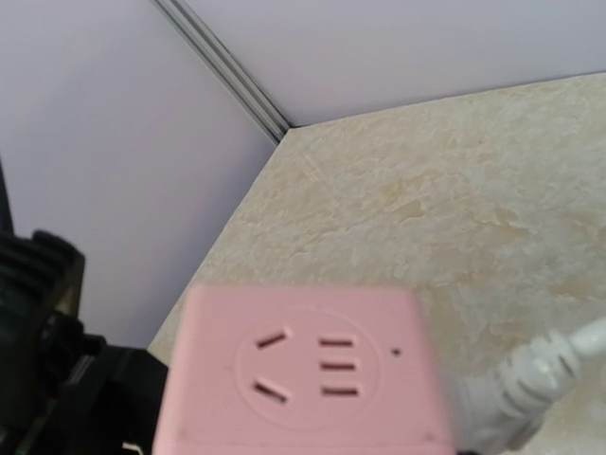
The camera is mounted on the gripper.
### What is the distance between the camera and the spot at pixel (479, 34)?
20.3 inches

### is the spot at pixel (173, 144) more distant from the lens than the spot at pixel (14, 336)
yes

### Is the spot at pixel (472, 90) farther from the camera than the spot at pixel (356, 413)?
yes

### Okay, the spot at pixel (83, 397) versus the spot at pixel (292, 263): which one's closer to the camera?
the spot at pixel (83, 397)

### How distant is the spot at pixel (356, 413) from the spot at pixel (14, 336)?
3.0 inches

